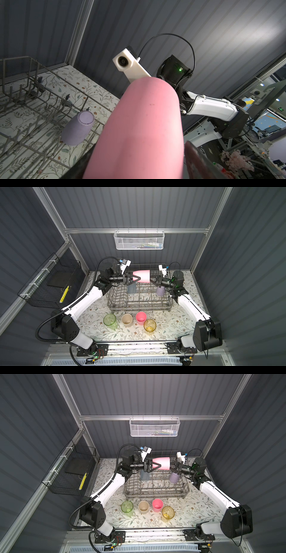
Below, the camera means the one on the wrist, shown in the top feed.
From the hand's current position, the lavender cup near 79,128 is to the left.
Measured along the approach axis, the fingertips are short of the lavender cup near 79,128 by 6.2 in.
